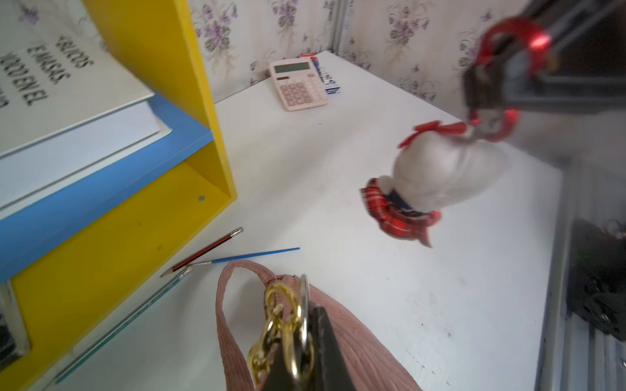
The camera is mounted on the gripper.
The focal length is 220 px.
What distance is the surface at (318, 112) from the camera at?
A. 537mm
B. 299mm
A.
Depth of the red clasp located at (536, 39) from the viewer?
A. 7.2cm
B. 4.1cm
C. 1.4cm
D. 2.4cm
A.
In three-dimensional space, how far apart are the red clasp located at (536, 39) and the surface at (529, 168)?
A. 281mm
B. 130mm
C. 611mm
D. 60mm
C.
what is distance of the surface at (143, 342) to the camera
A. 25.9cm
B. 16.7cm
A.
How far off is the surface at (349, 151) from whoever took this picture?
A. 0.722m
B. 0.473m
B.
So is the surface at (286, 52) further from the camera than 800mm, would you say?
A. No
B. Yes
A.
